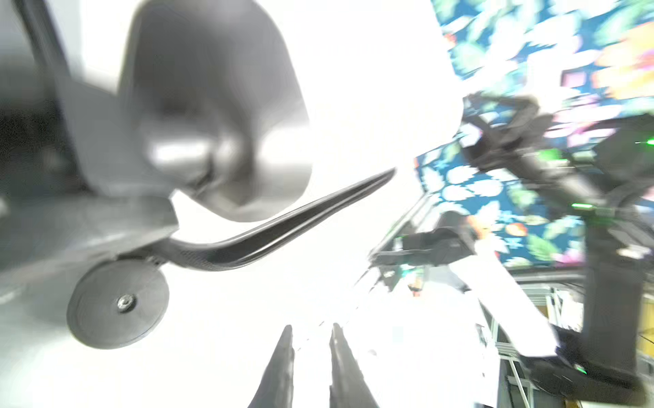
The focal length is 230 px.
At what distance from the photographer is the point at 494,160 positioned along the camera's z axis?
32.8 cm

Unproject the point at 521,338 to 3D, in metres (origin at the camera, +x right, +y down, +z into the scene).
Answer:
(0.322, 0.193, 0.356)

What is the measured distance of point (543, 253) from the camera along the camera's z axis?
24.26 inches

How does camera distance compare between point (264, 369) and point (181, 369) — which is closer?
point (181, 369)

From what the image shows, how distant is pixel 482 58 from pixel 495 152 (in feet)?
1.350

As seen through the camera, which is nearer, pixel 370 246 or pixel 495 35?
pixel 370 246

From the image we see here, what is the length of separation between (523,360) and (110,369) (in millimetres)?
532

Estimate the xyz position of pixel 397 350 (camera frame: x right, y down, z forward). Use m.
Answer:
(0.147, 0.243, 0.411)

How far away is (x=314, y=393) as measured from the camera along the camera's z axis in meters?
0.286

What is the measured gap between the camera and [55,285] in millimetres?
170

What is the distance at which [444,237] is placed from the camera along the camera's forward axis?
38.5cm

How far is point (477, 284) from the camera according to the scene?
37.7 centimetres

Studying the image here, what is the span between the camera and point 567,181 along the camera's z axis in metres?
0.288

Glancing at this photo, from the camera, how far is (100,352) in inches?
6.96

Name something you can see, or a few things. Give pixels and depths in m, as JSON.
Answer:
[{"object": "wheel", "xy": [118, 303], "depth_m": 0.190}]

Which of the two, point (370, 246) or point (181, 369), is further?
point (370, 246)

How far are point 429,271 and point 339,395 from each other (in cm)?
58.9

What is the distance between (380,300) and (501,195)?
0.490 meters
